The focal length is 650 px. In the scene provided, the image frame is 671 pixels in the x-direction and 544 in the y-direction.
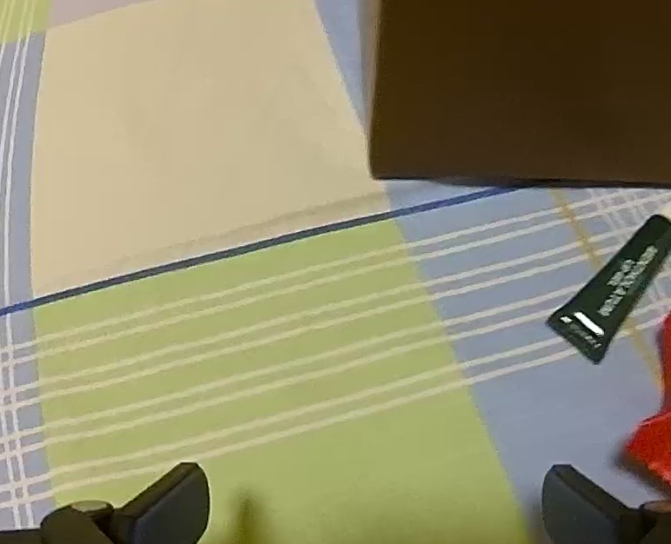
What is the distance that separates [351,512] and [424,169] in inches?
5.31

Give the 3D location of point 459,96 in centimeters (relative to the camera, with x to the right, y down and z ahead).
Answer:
(4.2, -6.2, 21.9)

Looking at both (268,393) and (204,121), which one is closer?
(268,393)

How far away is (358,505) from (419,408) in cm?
4.0

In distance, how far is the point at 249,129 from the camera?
0.908 feet

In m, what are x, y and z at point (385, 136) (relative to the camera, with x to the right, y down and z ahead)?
(0.018, -0.051, 0.238)

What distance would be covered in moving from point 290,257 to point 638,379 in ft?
0.458

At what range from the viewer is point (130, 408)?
0.704 feet

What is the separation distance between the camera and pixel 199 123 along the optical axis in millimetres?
278

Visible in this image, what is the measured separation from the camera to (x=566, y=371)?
0.224m

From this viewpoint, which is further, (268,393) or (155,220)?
(155,220)

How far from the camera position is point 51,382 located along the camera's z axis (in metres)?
0.218

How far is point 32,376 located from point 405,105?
0.547 ft

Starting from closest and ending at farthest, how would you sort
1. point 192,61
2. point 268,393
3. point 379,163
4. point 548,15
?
1. point 548,15
2. point 268,393
3. point 379,163
4. point 192,61

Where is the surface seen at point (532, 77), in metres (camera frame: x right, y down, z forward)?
(0.066, -0.068, 0.209)

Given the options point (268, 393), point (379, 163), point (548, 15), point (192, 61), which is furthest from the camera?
point (192, 61)

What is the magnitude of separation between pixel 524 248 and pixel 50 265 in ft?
0.620

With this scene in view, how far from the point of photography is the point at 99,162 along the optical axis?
0.268m

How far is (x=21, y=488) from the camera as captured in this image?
198 millimetres

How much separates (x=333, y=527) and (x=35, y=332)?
0.434 feet

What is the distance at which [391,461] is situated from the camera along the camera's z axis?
20.8 centimetres

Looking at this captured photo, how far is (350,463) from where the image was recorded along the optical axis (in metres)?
0.208
